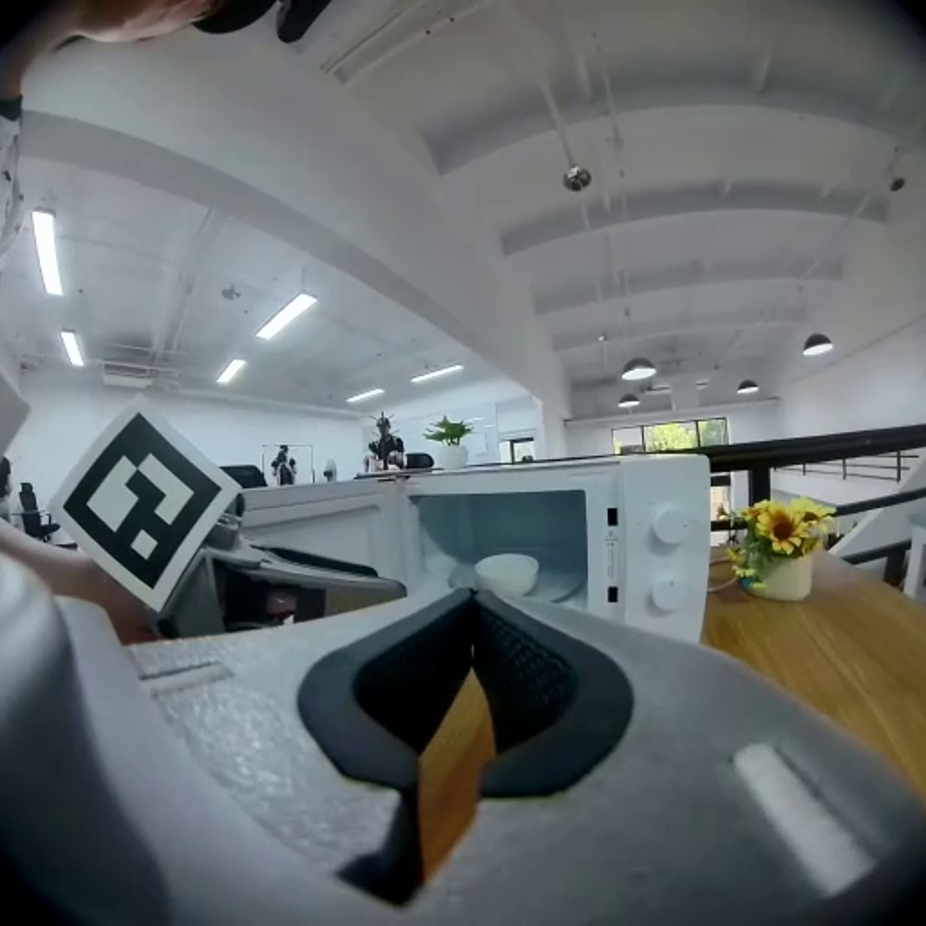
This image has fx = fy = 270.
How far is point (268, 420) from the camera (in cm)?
504.7
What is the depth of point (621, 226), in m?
2.396
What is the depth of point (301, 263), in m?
2.433
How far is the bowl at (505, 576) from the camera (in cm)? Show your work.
Physical size ≈ 9.0 cm
Edges: (478, 576), (538, 576)
Size in the image = 538 − 478 = 60 px
Depth = focal length × physical size ÷ size in the image = 270 × 9.0 ÷ 60 = 40.5 cm
